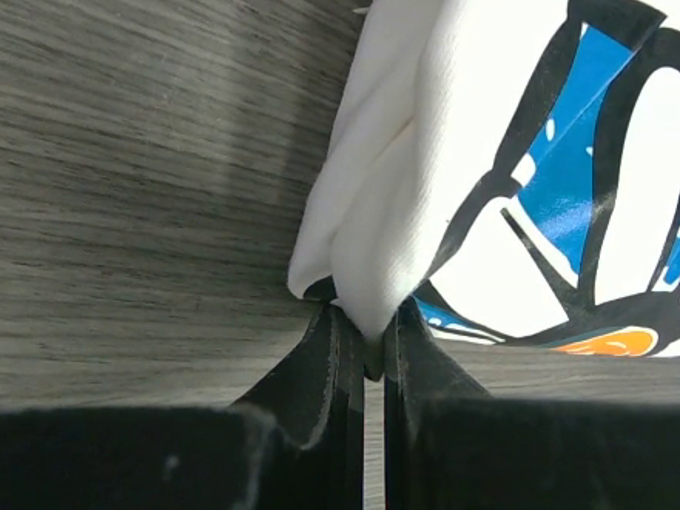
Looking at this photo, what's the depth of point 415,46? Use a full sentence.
Point 415,46 has a depth from the camera of 11.3 cm.

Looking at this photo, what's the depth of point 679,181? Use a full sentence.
Point 679,181 has a depth from the camera of 15.2 cm.

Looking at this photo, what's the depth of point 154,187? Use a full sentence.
Point 154,187 has a depth from the camera of 11.6 cm.

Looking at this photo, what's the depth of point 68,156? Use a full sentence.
Point 68,156 has a depth from the camera of 10.6 cm.

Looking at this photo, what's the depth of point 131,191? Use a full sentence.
Point 131,191 has a depth from the camera of 11.4 cm.

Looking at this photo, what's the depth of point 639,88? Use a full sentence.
Point 639,88 has a depth from the camera of 13.1 cm.

